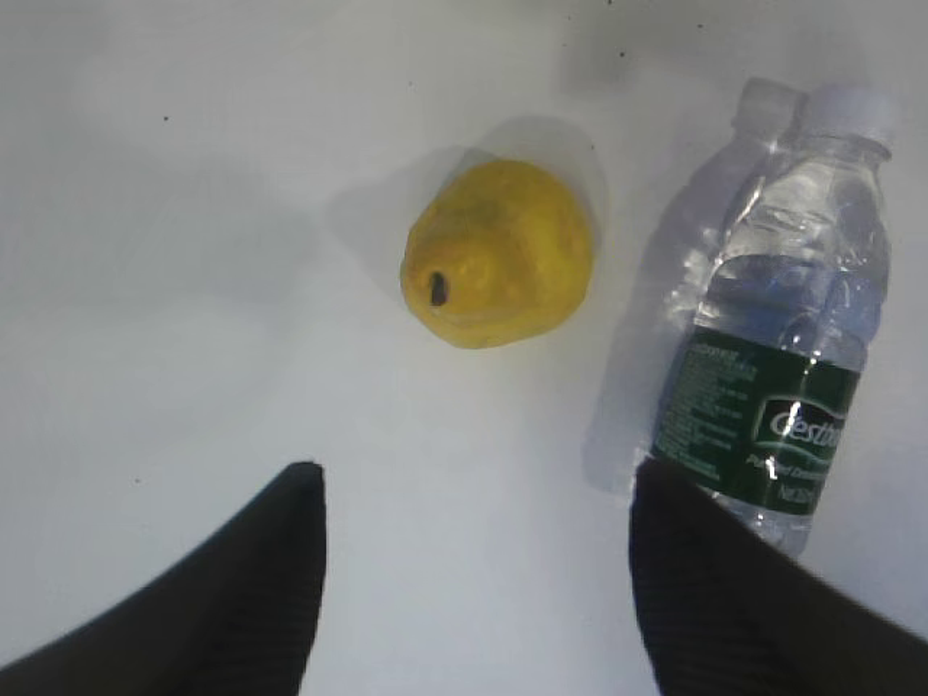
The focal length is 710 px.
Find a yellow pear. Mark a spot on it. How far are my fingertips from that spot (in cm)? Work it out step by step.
Where the fingertips would meet: at (478, 512), depth ≈ 12.0 cm
Yellow pear: at (498, 264), depth ≈ 22.9 cm
Forward = object depth - fingertip depth = 22.9 - 12.0 = 10.9 cm
Right of the fingertips ≈ 0.8 cm
Down from the fingertips ≈ -5.1 cm
Total distance = sqrt(forward^2 + right^2 + down^2) = sqrt(10.9^2 + 0.8^2 + (-5.1)^2) = 12.1 cm
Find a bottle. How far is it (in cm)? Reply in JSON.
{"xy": [788, 315], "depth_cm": 24.8}
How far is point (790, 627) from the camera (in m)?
0.07
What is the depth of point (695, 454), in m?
0.26
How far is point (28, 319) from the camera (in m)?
0.33
